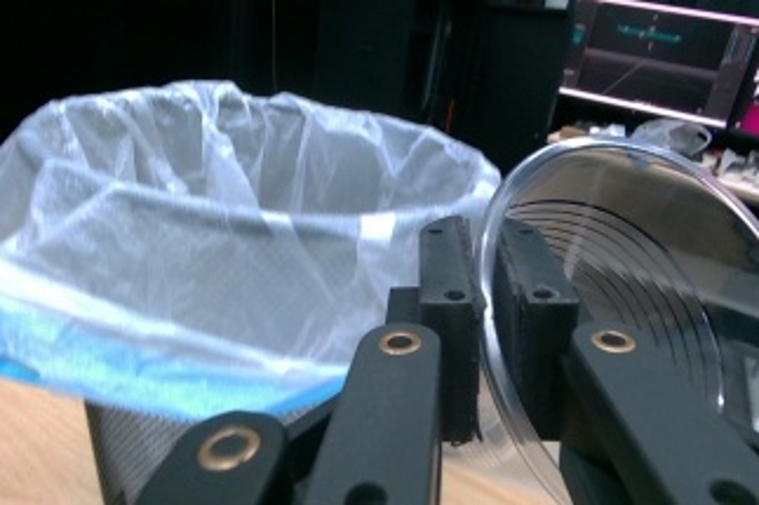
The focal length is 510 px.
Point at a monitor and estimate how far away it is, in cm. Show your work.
Location: (659, 57)
Endpoints: (575, 46), (748, 75)
Size in pixels = √((748 - 575)² + (75 - 46)²) = 175 px
True size ≈ 53.9 cm
Depth = focal length × true size / size in pixels = 510 × 53.9 / 175 = 157.1 cm
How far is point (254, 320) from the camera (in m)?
0.178
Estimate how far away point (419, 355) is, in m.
0.067
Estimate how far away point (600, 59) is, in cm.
170.2
